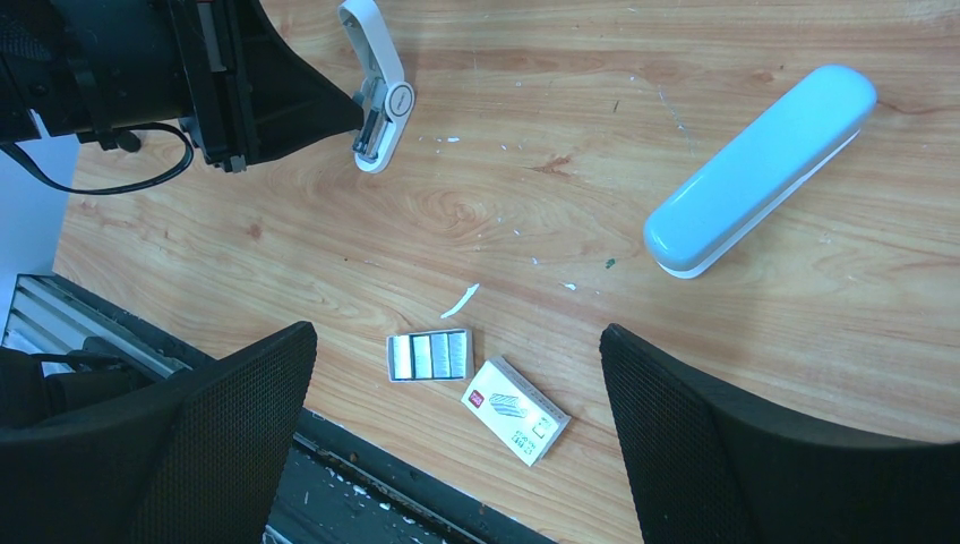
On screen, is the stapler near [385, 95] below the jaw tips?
no

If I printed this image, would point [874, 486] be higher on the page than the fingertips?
no

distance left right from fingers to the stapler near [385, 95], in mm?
left by 54 millimeters

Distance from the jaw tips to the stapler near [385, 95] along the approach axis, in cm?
about 21.3 centimeters

